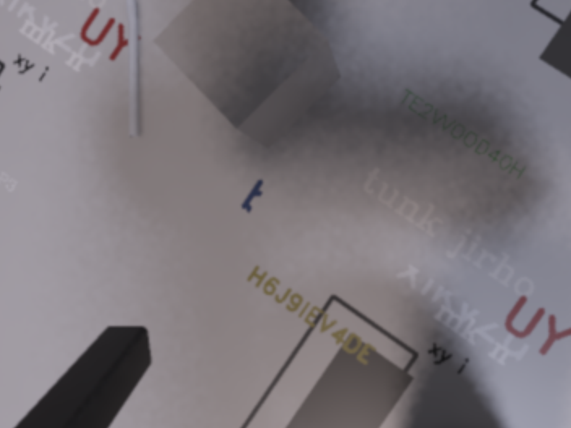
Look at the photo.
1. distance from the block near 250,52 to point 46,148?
The 3D distance between the block near 250,52 and point 46,148 comes to 9.7 centimetres.
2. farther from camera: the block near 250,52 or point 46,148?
Ranking the block near 250,52 and point 46,148 by depth, the farther comes out as point 46,148.
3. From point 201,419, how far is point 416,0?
The direct distance between point 201,419 and point 416,0 works out to 16.5 centimetres.
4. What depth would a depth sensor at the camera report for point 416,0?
Looking through the camera, point 416,0 is about 17.2 centimetres away.
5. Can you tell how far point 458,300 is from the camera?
The camera depth at point 458,300 is 16.6 centimetres.
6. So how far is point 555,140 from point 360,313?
The segment joining point 555,140 and point 360,313 has a length of 8.9 centimetres.
